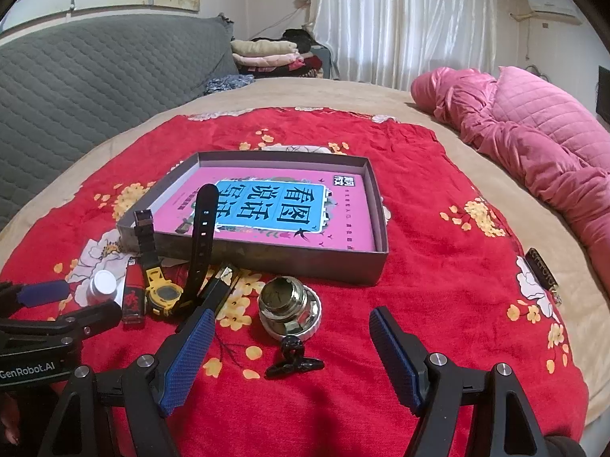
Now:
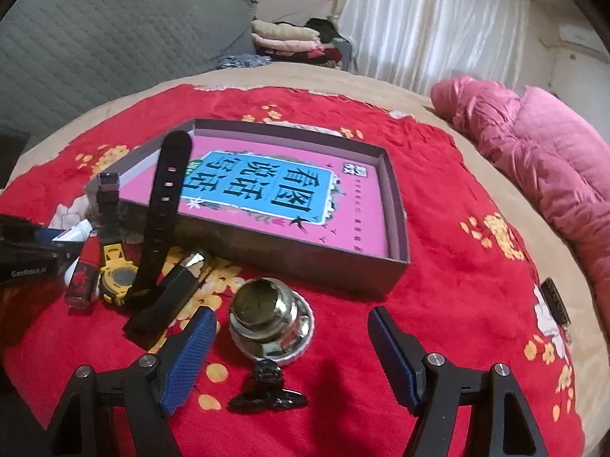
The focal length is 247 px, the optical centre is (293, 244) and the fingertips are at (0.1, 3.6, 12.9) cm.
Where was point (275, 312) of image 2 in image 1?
[292, 298]
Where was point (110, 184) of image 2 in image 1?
[145, 220]
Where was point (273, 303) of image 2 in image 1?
[289, 293]
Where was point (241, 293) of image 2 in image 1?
[265, 289]
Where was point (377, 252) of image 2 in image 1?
[366, 248]
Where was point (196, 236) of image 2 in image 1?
[222, 254]
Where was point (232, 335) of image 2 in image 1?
[262, 322]
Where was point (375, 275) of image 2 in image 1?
[365, 266]
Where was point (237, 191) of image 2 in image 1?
[247, 214]
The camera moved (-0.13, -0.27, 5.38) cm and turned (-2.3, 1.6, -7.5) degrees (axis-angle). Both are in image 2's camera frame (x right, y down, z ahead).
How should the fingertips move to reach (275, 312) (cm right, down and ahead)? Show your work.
Match in image 1: (292, 298)
Lens distortion: small
With the camera's turn undone = (292, 298) rotated by (2.3, -1.6, 7.5) degrees = (279, 287)
Shift in y = 287 - 312 = -25 px
Pixels from centre = 287 - 244 = 43 px
Depth = (focal length * move down - pixels from centre * move ahead) / shift = (247 * (-0.27) - 43 * 5.38) / (-25) = (-66.69 - 231.34) / (-25) = -298.03 / (-25) = 11.9 cm
Right of the camera = (x - centre x) * depth / focal length = (275 - 293) * 11.9 / 247 = -0.9 cm
Down from the camera = (y - centre y) * depth / focal length = (312 - 244) * 11.9 / 247 = 3.3 cm
From the fingertips = (right, down, depth) - fingertips = (-0.9, 3.3, 11.9) - (0.1, 3.6, 12.9) = (-1.0, -0.3, -1.0) cm
Would closing now pinch that exact spot? yes
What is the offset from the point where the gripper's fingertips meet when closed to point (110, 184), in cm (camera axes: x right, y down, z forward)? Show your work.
Match in image 1: (145, 220)
Lens distortion: too large to triangulate
Depth ≈ 15.1 cm
Right of the camera ≈ -14.5 cm
Down from the camera ≈ -4.7 cm
From the fingertips = (right, down, depth) - fingertips = (-14.5, -4.7, 15.1) - (0.1, 3.6, 12.9) = (-14.6, -8.3, 2.2) cm
Would closing now pinch that exact spot? no
